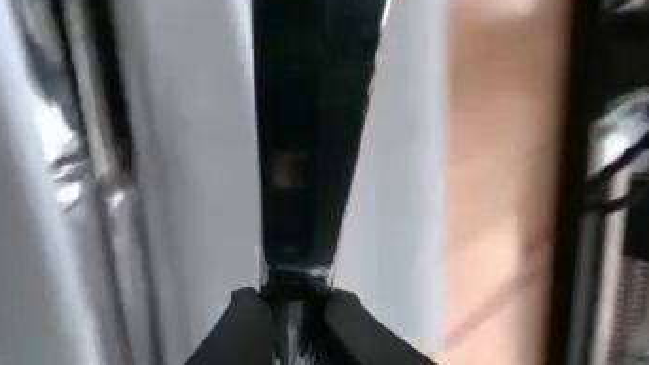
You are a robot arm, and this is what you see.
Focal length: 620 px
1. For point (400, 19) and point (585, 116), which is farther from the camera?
point (585, 116)
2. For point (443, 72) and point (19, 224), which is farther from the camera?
point (443, 72)
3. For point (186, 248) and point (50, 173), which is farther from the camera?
point (186, 248)
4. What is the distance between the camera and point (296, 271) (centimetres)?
around 9.3 centimetres
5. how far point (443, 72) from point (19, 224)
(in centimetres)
around 23.3 centimetres
